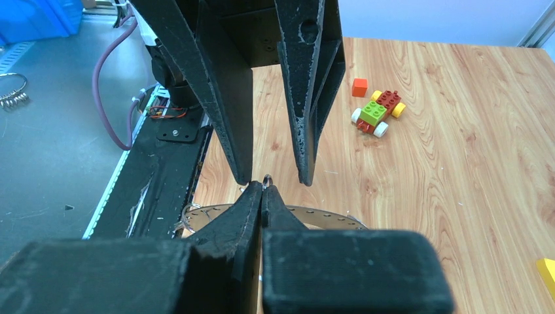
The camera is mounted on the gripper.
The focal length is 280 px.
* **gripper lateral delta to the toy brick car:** right 16 centimeters
